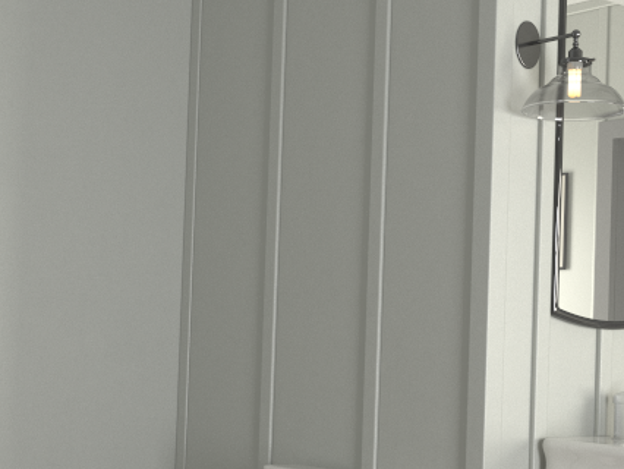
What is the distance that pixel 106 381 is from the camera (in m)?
3.64

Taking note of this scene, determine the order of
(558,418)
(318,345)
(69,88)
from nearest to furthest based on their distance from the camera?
(558,418) → (318,345) → (69,88)

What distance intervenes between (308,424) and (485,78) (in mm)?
1006

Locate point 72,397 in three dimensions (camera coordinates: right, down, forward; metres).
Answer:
(-0.67, 0.46, 3.56)

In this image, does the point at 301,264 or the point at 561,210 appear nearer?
the point at 561,210

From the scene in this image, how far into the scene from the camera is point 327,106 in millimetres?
3427

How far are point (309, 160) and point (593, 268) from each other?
79cm

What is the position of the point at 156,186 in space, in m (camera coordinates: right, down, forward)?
(-0.46, -0.14, 3.79)

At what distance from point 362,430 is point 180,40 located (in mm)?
1357

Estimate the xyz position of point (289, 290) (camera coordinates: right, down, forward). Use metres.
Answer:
(-0.06, 0.15, 3.48)

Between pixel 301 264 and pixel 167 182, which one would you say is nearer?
pixel 301 264

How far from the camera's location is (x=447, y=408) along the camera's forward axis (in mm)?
3023

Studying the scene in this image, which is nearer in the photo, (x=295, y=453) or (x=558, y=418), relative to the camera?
(x=558, y=418)

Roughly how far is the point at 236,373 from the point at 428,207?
826mm

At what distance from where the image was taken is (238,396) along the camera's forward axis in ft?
11.8

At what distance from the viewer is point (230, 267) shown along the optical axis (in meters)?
3.68

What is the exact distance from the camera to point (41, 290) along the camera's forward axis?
3519 millimetres

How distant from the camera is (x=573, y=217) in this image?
10.3 feet

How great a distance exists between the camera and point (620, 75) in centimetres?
329

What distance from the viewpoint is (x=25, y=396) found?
3.47 metres

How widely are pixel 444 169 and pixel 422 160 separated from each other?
77mm

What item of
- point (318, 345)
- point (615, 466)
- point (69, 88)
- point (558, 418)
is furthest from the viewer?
point (69, 88)

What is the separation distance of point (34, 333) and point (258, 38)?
3.39ft
